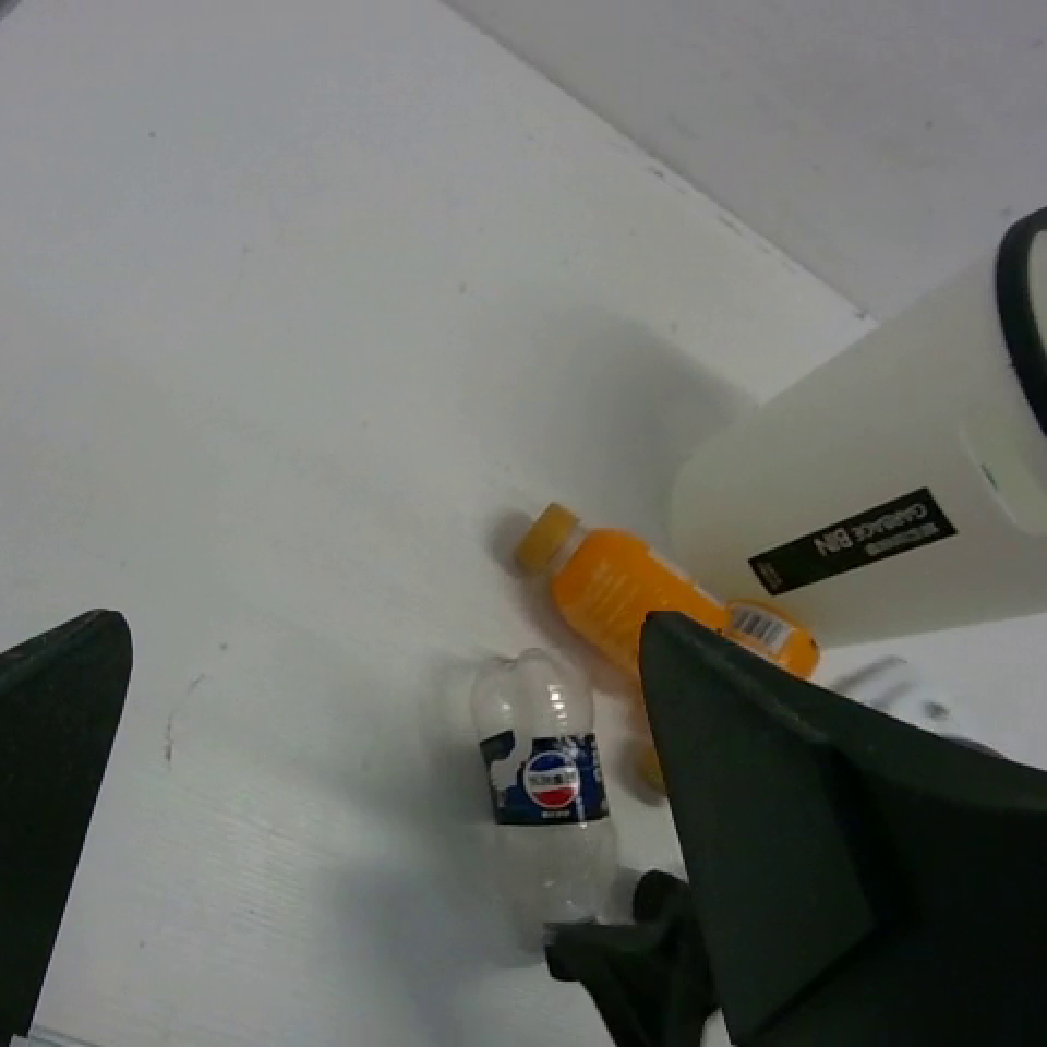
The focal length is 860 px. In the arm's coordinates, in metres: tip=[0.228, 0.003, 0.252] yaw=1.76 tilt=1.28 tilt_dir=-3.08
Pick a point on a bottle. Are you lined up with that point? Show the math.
Bottle: at (533, 707)
Where the gripper would land, going straight down: (156, 773)
Gap right in the picture ≈ 0.165 m
Gap up in the picture ≈ 0.034 m
Picture right, in the arm's axes = (cos(yaw), sin(yaw)) = (cos(1.76), sin(1.76)) = (-0.188, 0.982)
Picture up, in the arm's axes = (-sin(yaw), cos(yaw)) = (-0.982, -0.188)
Move = gap right × picture right + gap up × picture up = 0.165 × (-0.188, 0.982) + 0.034 × (-0.982, -0.188) = (-0.064, 0.156) m
Target = tip + move = (0.228, 0.003) + (-0.064, 0.156) = (0.164, 0.159) m
Distance to move = √((-0.064)² + 0.156²) = 0.169 m
Lined up (within 0.02 m)? 0.169 ≥ 0.02, so no
